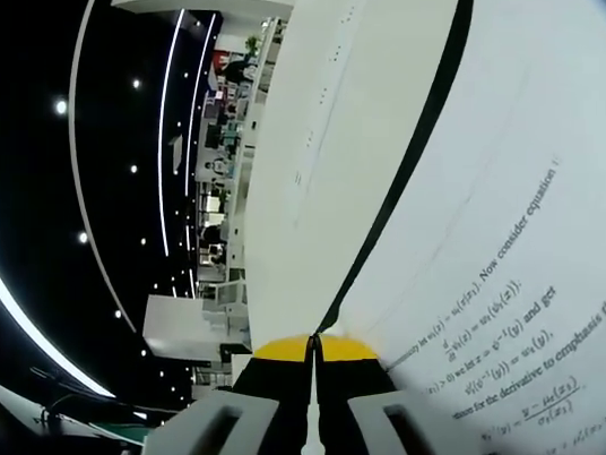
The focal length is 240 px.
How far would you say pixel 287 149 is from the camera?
1.017 feet

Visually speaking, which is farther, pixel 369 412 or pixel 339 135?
pixel 339 135

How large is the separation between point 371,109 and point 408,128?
4.0 centimetres

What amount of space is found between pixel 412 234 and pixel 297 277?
159 millimetres

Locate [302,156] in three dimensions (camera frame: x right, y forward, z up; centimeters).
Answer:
(-0.1, 23.9, 7.3)

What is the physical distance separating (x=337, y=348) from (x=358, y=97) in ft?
0.47

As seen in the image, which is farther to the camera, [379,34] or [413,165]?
[379,34]

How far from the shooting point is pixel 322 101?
0.20 metres

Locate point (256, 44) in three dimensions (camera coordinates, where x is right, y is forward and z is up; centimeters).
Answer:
(-99.5, 381.2, 378.1)

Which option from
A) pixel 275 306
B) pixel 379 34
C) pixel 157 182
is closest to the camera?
pixel 379 34

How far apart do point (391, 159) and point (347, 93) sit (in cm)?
8.0

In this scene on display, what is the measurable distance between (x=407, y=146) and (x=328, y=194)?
0.278 ft

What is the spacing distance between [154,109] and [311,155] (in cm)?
498.9

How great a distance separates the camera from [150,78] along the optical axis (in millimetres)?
3131

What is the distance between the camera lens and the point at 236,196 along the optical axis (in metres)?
2.53

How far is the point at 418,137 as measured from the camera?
0.268 ft

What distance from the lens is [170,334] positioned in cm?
350.0

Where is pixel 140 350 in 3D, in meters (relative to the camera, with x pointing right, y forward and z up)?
(-3.092, 3.298, -2.289)

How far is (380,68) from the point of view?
0.11 m

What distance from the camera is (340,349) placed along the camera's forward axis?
0.09m

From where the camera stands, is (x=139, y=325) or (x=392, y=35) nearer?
(x=392, y=35)

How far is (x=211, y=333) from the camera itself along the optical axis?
369.5cm

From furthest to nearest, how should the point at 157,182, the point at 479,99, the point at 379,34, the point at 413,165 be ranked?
the point at 157,182 → the point at 379,34 → the point at 413,165 → the point at 479,99
